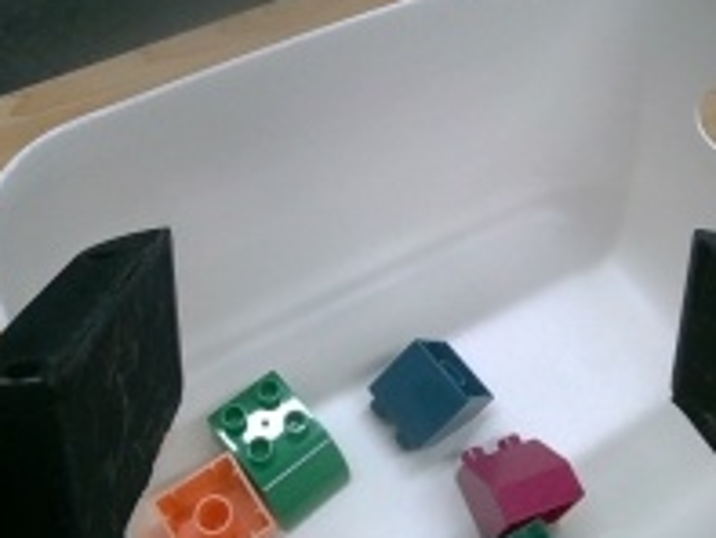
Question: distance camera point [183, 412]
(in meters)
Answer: 0.313 m

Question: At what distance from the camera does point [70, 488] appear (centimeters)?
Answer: 7.1 cm

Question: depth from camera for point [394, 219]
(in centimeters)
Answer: 33.3 cm

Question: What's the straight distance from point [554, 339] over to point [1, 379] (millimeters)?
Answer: 306 mm

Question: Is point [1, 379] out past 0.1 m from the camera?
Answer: no

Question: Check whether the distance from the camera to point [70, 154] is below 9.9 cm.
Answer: no

